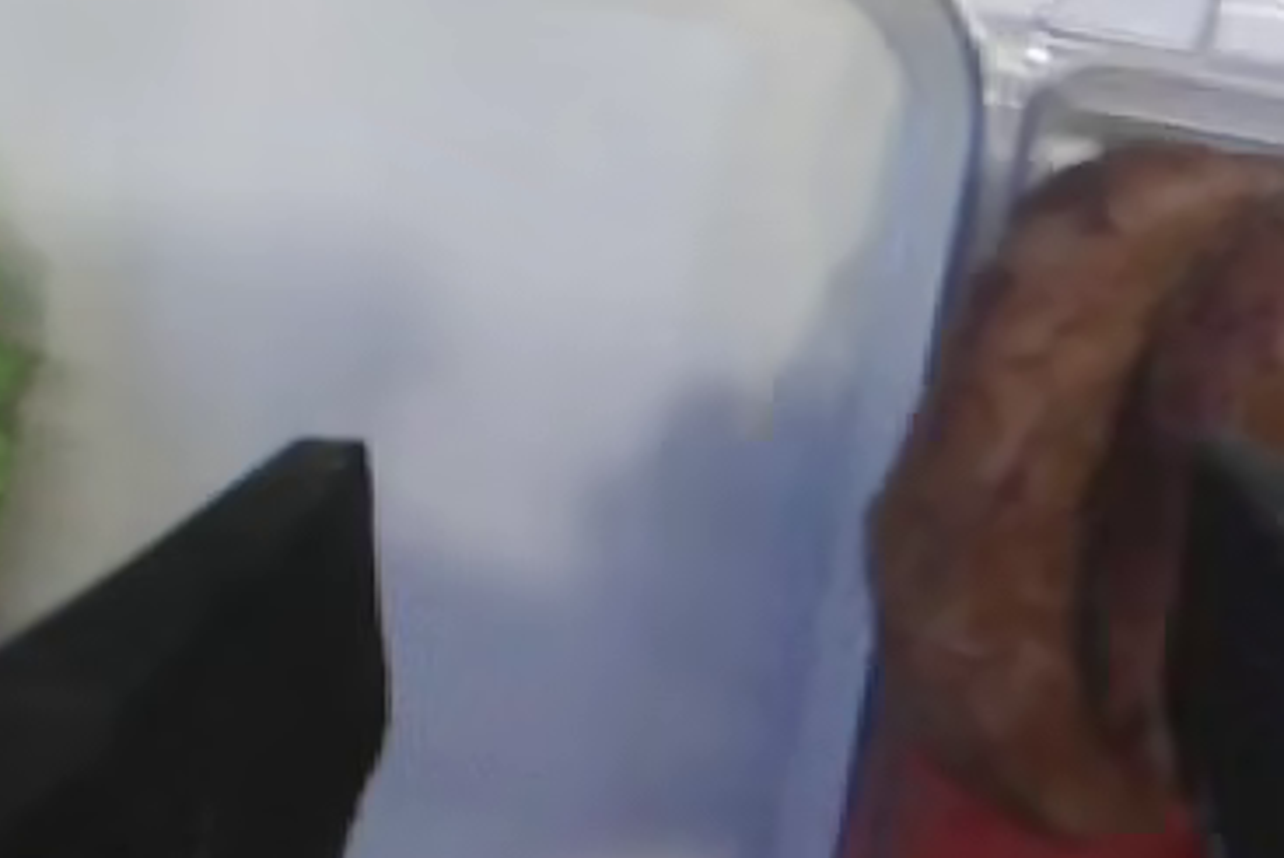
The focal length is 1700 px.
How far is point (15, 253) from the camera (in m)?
0.266
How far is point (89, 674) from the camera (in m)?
0.084
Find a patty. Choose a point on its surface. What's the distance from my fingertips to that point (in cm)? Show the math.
Where the fingertips would meet: at (776, 571), depth ≈ 12.2 cm
Patty: at (977, 516), depth ≈ 18.9 cm
Ahead = object depth - fingertip depth = 18.9 - 12.2 = 6.7 cm
Right of the fingertips ≈ 2.2 cm
Down from the fingertips ≈ 0.8 cm
Straight-line distance = √(ahead² + right² + down²) = √(6.7² + 2.2² + 0.8²) = 7.1 cm
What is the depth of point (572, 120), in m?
0.256
